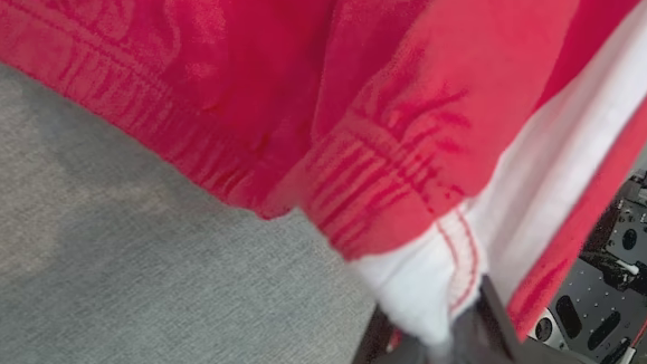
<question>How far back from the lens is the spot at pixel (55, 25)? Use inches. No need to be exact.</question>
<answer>7in.</answer>
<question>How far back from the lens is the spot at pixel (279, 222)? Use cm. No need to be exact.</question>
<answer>20cm.</answer>
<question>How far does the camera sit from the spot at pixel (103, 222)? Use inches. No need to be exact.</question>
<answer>7in.</answer>
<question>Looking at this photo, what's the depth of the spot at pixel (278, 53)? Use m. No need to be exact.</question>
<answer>0.18m.</answer>
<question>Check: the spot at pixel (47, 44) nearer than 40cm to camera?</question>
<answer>Yep.</answer>
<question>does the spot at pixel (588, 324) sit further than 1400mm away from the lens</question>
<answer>Nope.</answer>
